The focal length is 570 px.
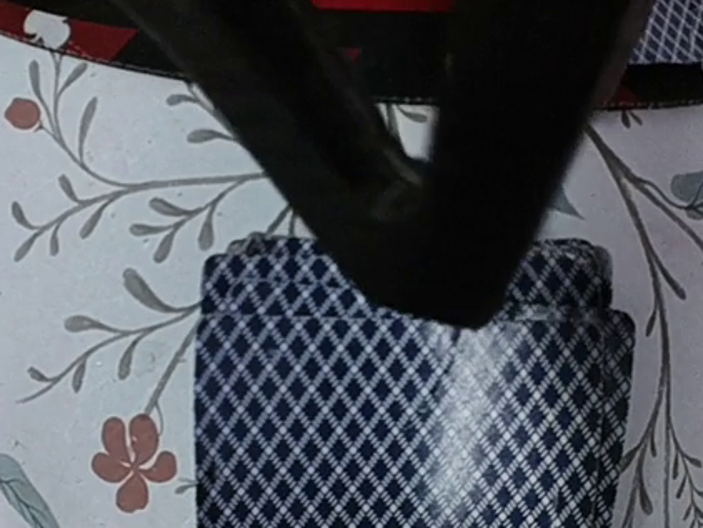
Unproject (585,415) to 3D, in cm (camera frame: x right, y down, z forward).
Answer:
(3.1, 2.0, 6.9)

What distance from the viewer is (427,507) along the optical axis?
71 millimetres

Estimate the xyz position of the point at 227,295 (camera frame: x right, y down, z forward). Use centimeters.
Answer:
(-1.7, 0.4, 7.6)

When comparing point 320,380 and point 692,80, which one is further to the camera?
point 692,80

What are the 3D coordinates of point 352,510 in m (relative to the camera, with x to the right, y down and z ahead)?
(0.000, 0.033, 0.072)

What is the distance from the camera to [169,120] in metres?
0.107

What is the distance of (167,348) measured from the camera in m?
0.101

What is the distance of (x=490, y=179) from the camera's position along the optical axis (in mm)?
39

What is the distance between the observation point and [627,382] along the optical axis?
71 millimetres

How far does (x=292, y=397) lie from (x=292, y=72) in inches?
1.74

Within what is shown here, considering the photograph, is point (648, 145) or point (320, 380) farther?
point (648, 145)

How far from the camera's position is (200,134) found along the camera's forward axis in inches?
4.20

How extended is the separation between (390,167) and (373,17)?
0.069 metres

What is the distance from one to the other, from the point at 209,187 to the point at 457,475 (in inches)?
2.69

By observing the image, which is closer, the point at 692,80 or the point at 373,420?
the point at 373,420

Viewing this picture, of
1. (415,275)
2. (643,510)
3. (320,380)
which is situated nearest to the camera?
(415,275)

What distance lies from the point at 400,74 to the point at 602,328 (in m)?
0.062

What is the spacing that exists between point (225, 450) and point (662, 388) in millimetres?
81

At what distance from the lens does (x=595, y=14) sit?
26 mm

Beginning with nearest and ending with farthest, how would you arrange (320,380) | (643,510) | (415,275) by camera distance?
(415,275) < (320,380) < (643,510)

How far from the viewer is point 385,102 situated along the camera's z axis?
4.16 inches

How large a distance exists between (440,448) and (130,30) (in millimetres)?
102

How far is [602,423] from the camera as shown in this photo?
0.069m
